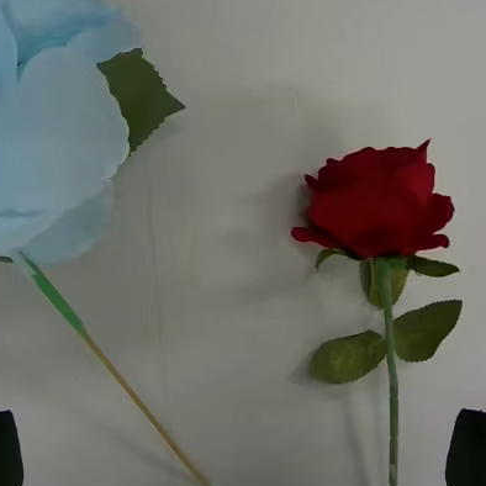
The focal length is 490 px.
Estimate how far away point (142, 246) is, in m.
0.260
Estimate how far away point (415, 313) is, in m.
0.326
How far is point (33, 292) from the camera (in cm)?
23.5
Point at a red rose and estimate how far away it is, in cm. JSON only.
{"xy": [368, 201], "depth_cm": 25.9}
